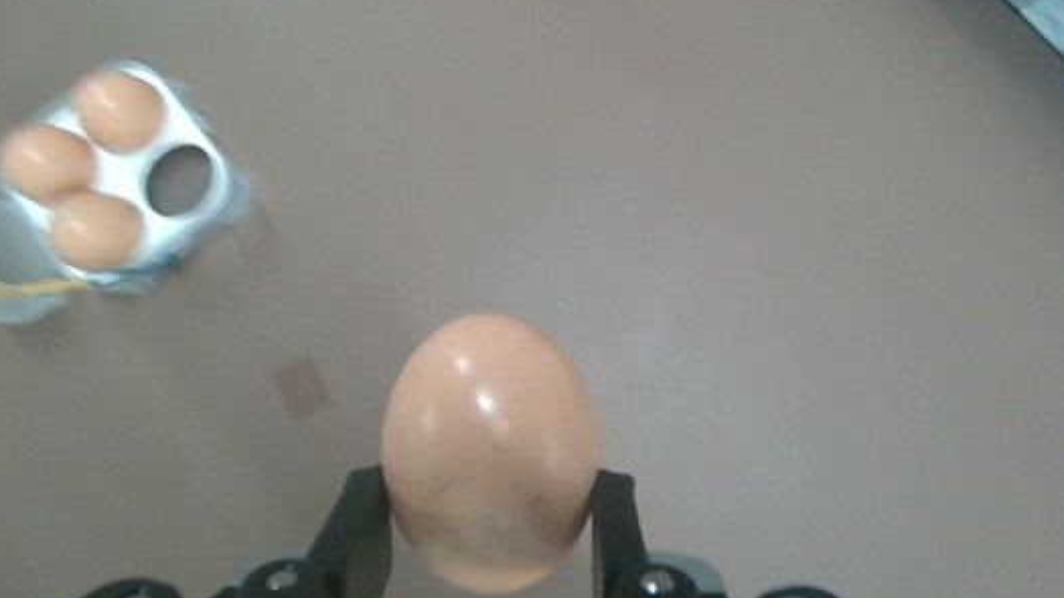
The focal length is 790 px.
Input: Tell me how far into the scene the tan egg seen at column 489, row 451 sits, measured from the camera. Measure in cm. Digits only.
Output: 14.8
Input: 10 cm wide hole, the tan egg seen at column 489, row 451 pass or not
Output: yes
